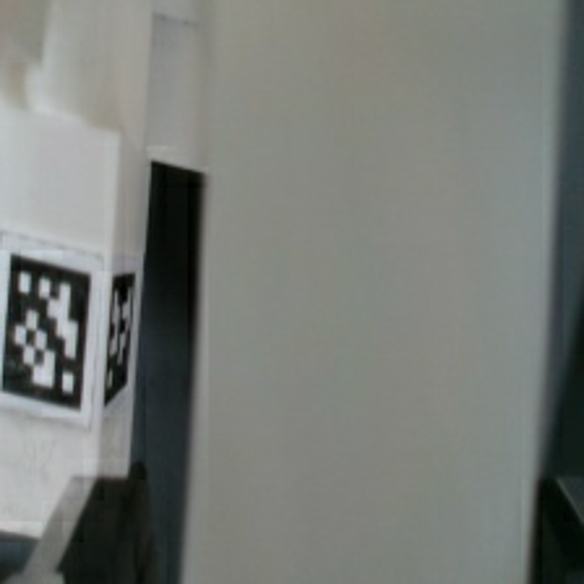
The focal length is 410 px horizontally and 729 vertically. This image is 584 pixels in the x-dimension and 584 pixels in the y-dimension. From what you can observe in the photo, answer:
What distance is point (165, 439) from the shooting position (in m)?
0.16
